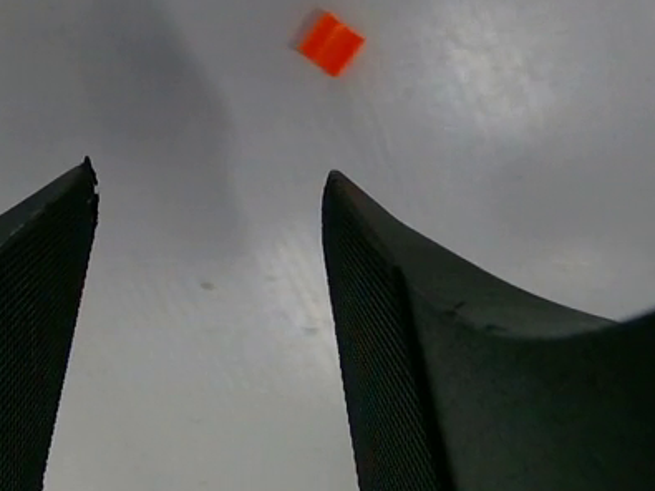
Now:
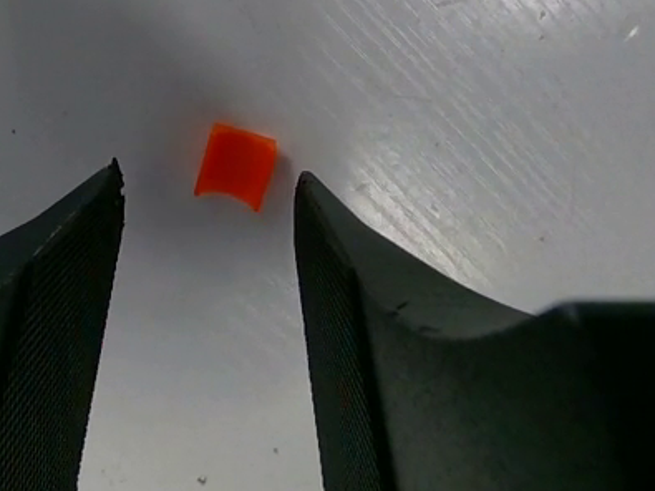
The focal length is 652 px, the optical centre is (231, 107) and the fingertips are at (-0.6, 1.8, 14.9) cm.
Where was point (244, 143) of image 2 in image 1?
[337, 24]
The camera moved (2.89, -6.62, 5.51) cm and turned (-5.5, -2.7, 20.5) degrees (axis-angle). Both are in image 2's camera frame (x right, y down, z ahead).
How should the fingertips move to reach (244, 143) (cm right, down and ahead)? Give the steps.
Match in image 1: (337, 24)
Lens distortion: small
Corrected for the turn = (337, 24) rotated by (5.5, 2.7, -20.5) degrees = (322, -79)
Shift in y = -79 - 143 = -222 px
Pixels from centre = -79 - 107 = -186 px
Depth = (focal length × move down - pixels from centre × move ahead) / shift = (652 × (-6.62) - (-186) × 5.51) / (-222) = (-4316.24 - (-1024.86)) / (-222) = -3291.38 / (-222) = 14.8 cm
Right of the camera = (x - centre x) × depth / focal length = (244 - 231) × 14.8 / 652 = 0.3 cm
Down from the camera = (y - centre y) × depth / focal length = (143 - 107) × 14.8 / 652 = 0.8 cm
From the fingertips = (right, down, depth) - fingertips = (0.3, 0.8, 14.8) - (-0.6, 1.8, 14.9) = (0.9, -1.0, -0.1) cm
Between the fingers? maybe
